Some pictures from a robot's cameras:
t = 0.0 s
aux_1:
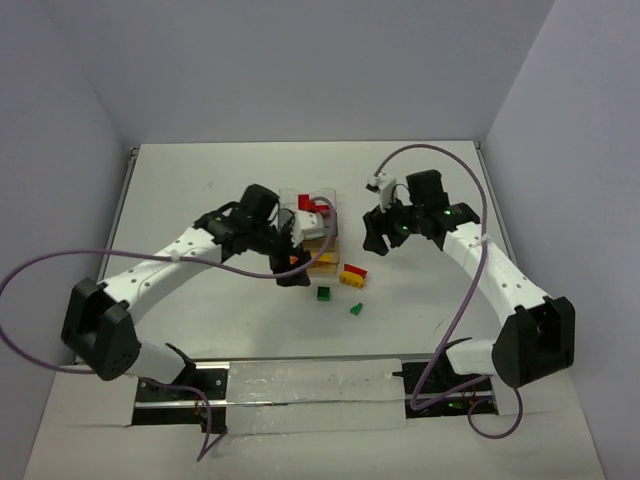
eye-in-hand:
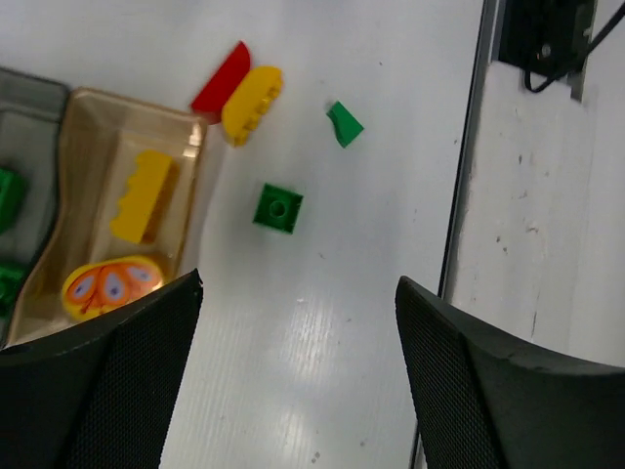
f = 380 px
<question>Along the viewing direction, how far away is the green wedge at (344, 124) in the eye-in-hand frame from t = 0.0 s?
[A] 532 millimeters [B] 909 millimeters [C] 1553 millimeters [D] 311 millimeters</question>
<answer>D</answer>
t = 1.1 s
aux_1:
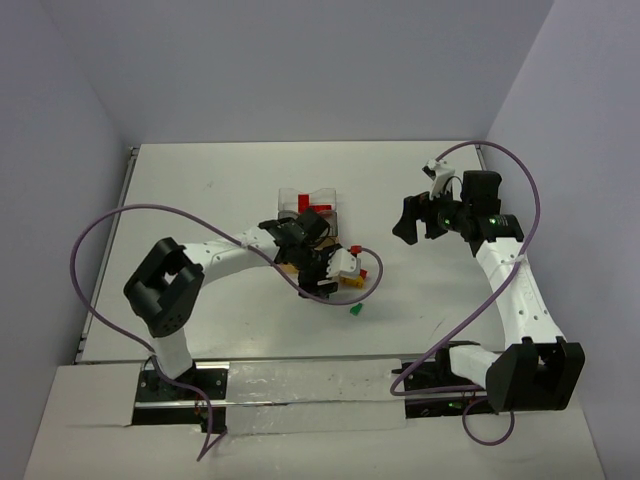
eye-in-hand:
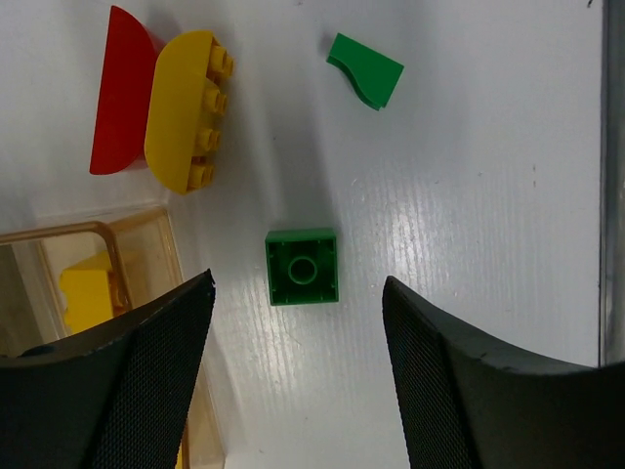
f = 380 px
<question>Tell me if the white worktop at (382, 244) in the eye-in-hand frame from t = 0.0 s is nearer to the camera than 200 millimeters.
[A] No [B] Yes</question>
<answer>A</answer>
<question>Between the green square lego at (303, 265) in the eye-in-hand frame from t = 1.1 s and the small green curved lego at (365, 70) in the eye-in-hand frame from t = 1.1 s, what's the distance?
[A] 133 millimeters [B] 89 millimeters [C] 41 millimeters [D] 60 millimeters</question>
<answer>B</answer>
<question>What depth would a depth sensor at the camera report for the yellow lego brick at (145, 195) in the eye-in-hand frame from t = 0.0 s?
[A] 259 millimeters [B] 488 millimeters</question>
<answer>A</answer>
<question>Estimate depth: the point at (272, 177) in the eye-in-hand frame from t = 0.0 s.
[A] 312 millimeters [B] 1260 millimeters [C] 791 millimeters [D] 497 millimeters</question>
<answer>A</answer>
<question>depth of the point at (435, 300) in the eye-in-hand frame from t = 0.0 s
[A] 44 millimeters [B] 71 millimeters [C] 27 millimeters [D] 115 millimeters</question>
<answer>D</answer>
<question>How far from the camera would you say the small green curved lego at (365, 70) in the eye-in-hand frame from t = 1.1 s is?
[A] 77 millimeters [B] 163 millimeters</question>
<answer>B</answer>
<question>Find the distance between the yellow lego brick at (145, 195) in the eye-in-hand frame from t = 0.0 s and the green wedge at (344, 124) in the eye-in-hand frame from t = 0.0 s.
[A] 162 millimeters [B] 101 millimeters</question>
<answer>A</answer>
